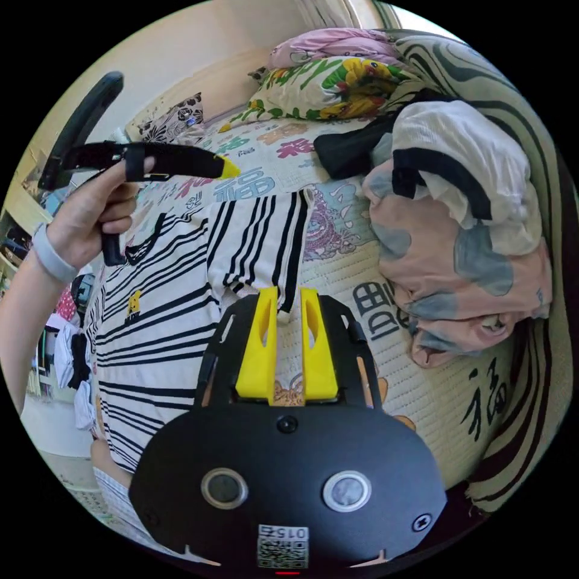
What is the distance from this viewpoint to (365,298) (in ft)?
0.608

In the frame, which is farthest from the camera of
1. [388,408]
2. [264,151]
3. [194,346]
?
[264,151]

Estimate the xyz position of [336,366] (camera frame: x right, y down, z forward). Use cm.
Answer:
(2.0, 3.1, 6.8)

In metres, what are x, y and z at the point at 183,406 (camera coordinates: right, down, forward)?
(-0.159, 0.165, 0.185)

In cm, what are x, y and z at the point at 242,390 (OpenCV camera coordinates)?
(-1.9, 3.8, 5.9)

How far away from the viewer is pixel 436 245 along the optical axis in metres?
0.124

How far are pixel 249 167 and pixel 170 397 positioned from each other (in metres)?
0.510

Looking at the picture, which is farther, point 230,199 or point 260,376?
point 230,199

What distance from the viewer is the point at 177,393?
0.637 feet

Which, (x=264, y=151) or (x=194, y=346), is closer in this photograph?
(x=194, y=346)

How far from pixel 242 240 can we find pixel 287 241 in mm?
77

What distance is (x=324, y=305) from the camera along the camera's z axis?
10.0cm

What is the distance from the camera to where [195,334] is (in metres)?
0.219

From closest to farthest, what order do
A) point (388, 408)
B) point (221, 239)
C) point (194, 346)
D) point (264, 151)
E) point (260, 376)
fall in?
point (260, 376)
point (388, 408)
point (194, 346)
point (221, 239)
point (264, 151)

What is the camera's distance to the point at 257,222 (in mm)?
264

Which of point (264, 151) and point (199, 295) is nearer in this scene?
point (199, 295)

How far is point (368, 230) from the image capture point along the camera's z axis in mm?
216

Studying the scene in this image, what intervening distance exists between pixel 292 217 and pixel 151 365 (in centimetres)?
35.1

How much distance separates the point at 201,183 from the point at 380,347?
22.24 inches

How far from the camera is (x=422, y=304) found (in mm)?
145

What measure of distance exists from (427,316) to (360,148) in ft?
0.948

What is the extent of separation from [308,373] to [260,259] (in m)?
0.195

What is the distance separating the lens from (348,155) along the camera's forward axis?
230 millimetres
